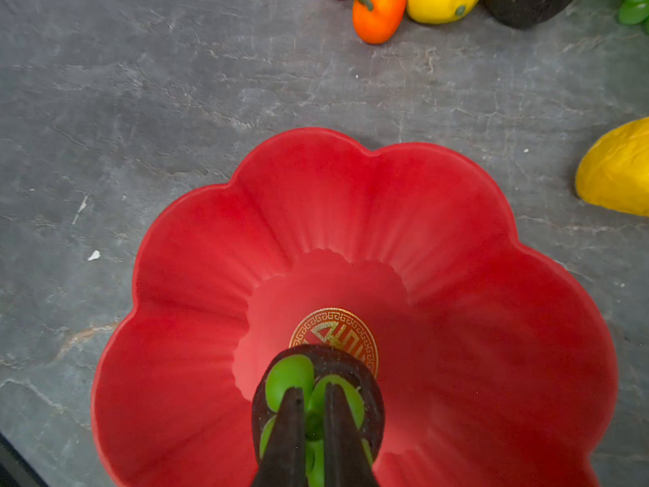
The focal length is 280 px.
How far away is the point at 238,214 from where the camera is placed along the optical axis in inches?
7.02

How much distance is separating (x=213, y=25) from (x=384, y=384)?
0.326 meters

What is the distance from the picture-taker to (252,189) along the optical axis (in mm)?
175

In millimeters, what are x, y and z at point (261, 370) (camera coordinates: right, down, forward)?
(-43, 81, 188)

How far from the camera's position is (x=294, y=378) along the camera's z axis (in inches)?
4.27

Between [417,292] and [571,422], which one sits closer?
[571,422]

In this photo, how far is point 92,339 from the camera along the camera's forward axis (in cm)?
20.7

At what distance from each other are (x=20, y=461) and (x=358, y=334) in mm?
261

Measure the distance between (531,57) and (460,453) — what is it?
10.36 inches

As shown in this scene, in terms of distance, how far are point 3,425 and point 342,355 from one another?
0.902 ft

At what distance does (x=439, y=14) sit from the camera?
20.4 cm

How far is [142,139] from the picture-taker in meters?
0.242

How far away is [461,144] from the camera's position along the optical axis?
211mm

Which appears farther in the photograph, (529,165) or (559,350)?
(529,165)

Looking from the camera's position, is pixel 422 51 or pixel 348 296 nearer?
pixel 348 296

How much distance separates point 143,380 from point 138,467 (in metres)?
0.041

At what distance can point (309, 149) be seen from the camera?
0.170 metres

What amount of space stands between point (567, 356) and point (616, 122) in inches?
6.72

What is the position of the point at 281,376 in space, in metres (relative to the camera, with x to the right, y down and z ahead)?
(-0.018, 0.049, 0.110)

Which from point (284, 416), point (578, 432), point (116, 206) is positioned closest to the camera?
point (284, 416)

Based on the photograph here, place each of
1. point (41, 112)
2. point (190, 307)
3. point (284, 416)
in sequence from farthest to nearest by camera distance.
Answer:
point (41, 112)
point (190, 307)
point (284, 416)

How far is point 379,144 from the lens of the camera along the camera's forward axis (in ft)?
0.712

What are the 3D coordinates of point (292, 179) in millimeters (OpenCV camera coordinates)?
(-21, -38, 178)
